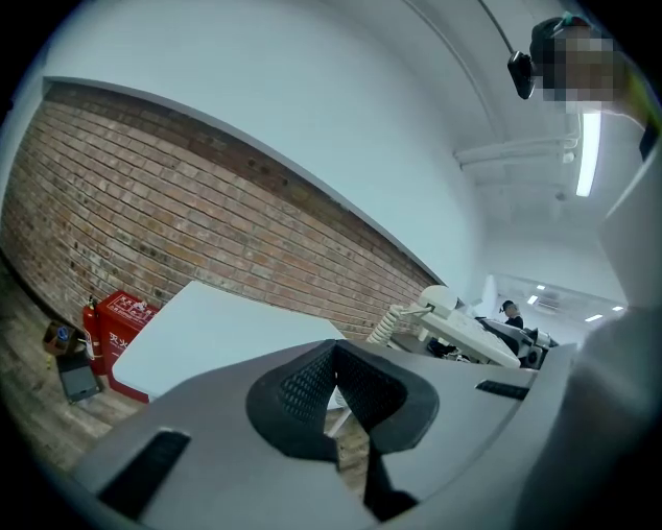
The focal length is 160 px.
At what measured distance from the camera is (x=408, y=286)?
1348mm

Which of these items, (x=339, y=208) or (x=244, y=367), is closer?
(x=244, y=367)

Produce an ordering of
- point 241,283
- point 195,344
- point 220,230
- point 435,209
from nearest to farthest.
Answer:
point 195,344, point 220,230, point 241,283, point 435,209

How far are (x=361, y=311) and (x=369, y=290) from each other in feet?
0.54

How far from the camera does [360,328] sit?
3.754ft

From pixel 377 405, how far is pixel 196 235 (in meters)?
0.83

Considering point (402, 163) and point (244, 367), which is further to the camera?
point (402, 163)

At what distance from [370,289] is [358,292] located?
4.08 inches

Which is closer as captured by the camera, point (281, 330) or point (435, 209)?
point (281, 330)

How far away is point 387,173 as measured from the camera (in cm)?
83.7

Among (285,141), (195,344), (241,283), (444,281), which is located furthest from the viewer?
(444,281)

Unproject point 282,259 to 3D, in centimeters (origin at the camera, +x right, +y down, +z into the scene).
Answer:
(-24.7, -2.9, 78.3)

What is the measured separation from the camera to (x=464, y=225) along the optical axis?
1499mm

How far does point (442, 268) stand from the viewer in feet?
4.46

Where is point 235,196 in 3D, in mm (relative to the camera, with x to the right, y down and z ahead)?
(-435, -312, 623)

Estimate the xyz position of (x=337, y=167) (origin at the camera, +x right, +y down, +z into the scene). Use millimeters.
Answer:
(32, -471, 687)

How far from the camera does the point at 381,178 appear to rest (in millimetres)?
821

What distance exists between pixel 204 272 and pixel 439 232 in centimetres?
168.2

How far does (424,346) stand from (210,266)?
166.7cm

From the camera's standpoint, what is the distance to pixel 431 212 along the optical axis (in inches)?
43.92

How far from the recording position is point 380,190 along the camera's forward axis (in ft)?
2.73

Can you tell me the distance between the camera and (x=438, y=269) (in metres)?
1.32

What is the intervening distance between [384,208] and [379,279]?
0.52 meters
